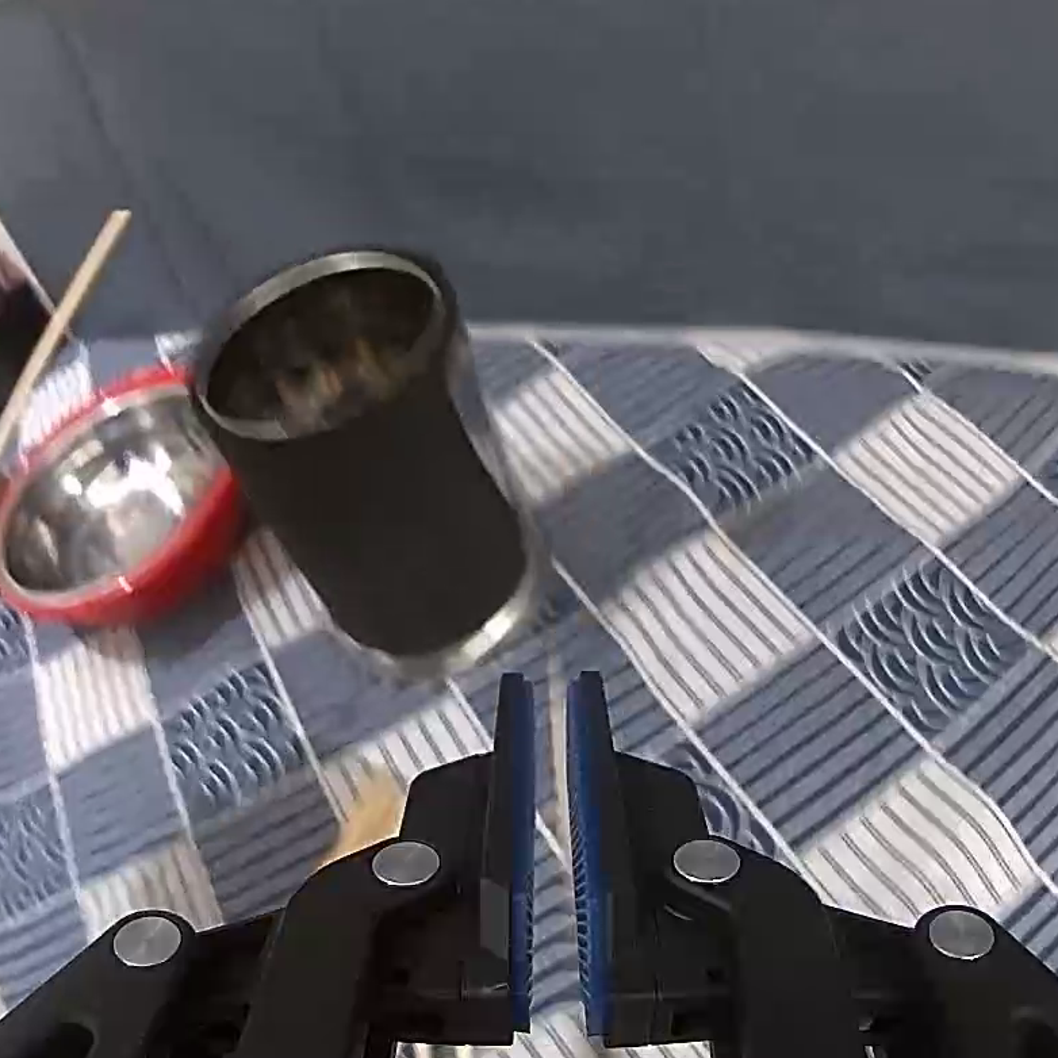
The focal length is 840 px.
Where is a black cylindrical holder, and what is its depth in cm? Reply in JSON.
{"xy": [440, 574], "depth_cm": 32.9}
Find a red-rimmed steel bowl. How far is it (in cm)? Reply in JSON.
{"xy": [125, 506], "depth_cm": 48.5}
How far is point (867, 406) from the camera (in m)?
0.430
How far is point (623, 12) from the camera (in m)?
0.340
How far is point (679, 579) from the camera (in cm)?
39.1
